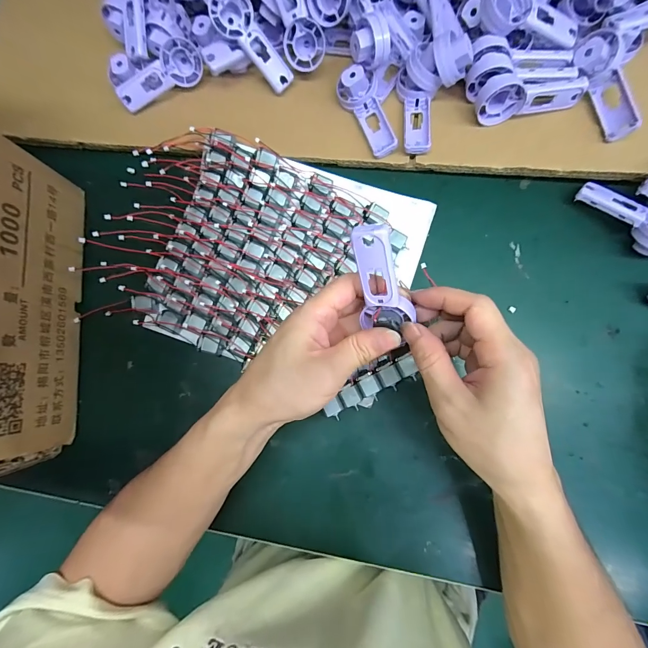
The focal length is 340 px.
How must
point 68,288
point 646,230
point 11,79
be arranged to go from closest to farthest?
point 646,230, point 68,288, point 11,79

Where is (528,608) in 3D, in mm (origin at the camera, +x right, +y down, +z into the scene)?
(144, 200, 237)

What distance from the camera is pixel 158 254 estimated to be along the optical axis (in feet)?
1.112

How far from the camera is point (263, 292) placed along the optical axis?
325 mm

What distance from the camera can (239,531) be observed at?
1.003 ft

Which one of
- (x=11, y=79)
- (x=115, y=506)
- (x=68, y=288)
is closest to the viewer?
(x=115, y=506)

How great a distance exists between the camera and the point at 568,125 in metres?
0.315

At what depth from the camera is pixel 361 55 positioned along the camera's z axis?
1.001 ft

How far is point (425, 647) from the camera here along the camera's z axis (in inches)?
11.16

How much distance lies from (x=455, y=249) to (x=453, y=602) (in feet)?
1.384

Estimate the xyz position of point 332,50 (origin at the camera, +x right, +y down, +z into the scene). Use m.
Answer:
(0.009, -0.291, 0.358)

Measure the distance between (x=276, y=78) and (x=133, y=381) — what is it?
35.7 cm

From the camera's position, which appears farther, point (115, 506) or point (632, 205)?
point (632, 205)

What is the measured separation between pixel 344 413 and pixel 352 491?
0.071 metres

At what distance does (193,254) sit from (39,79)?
1.040ft

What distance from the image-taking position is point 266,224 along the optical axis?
335 millimetres

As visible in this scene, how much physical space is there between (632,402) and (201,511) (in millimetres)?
375

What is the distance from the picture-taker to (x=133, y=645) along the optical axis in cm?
24.0

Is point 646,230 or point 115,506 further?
point 646,230

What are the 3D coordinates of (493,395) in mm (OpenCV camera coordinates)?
(99, 42, 197)

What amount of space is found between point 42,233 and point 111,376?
0.517 ft

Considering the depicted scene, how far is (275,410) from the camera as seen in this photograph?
0.725ft
